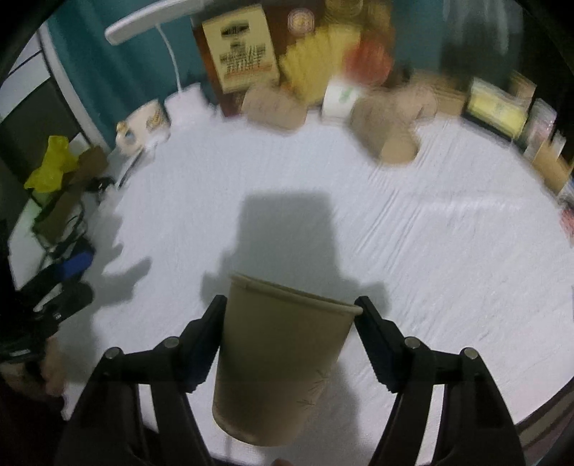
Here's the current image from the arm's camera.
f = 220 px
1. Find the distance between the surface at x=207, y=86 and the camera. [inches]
16.7 in.
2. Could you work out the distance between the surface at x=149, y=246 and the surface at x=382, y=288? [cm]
25.8 cm.
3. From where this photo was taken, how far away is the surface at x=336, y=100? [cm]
26.4 cm.
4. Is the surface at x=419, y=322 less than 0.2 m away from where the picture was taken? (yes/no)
Yes.
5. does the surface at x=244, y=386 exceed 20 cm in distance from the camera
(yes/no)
No.
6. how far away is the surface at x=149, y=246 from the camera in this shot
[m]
0.230 m.
